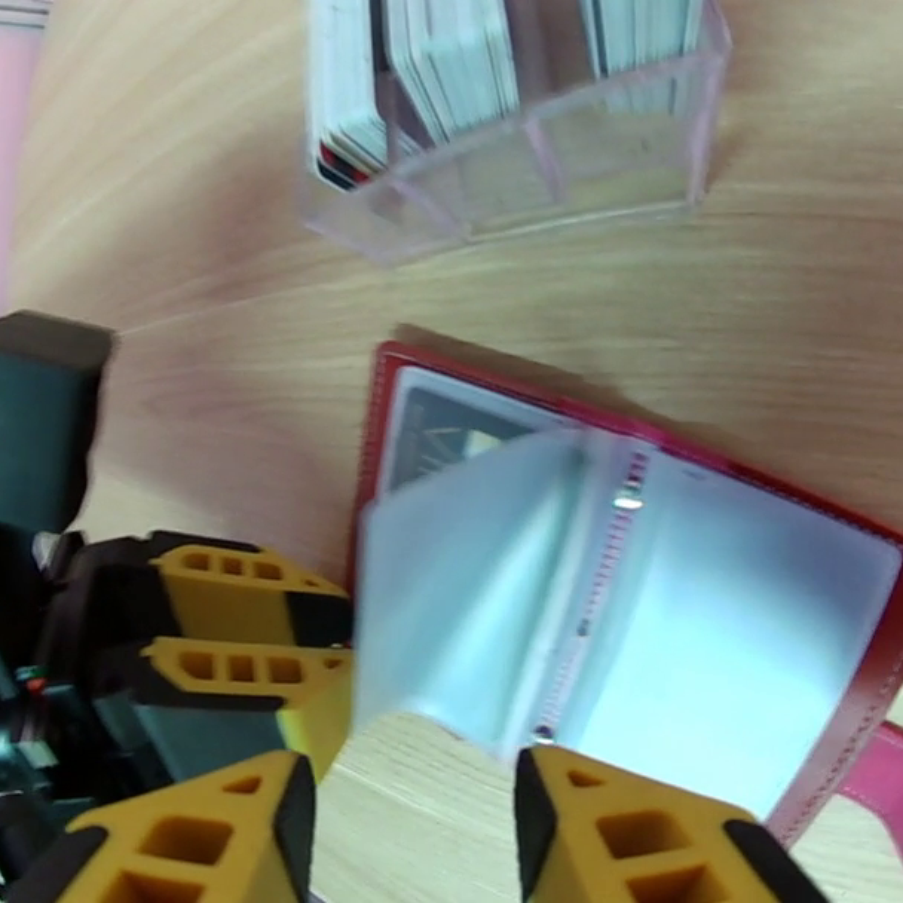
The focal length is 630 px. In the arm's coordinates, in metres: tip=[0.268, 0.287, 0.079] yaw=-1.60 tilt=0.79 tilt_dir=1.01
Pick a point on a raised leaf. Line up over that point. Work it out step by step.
Raised leaf: pixel (462, 594)
Spot straight below the gripper: (599, 645)
Error right in the image ~ -0.035 m
Error up in the image ~ 0.009 m
Image right, in the arm's axes = (cos(yaw), sin(yaw)) = (cos(-1.60), sin(-1.60)) = (-0.029, -1.000)
Image up, in the arm's axes = (-sin(yaw), cos(yaw)) = (1.000, -0.029)
Move = error right * image right + error up * image up = -0.035 * (-0.029, -1.000) + 0.009 * (1.000, -0.029) = (0.010, 0.035) m
Target = tip + move = (0.268, 0.287) + (0.010, 0.035) = (0.278, 0.322) m
Distance to move = sqrt(0.010**2 + 0.035**2) = 0.036 m
Lined up before the move (within 0.02 m)? 0.036 >= 0.02, so no
